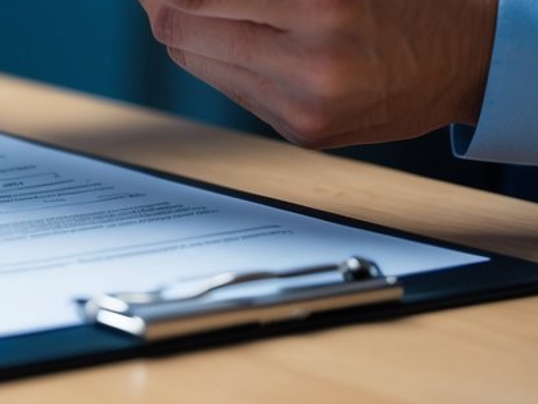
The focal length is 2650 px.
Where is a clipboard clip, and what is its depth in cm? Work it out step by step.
Location: (248, 306)
Opposite edges: (85, 316), (401, 284)
Size in the image = √((401 - 85)² + (316 - 284)²) = 318 px
Physical size ≈ 10.3 cm
Distance from the camera = focal length × physical size / size in the image = 2650 × 10.3 / 318 = 85.8 cm
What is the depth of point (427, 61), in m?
1.01
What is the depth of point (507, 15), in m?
1.02
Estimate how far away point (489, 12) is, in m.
1.02
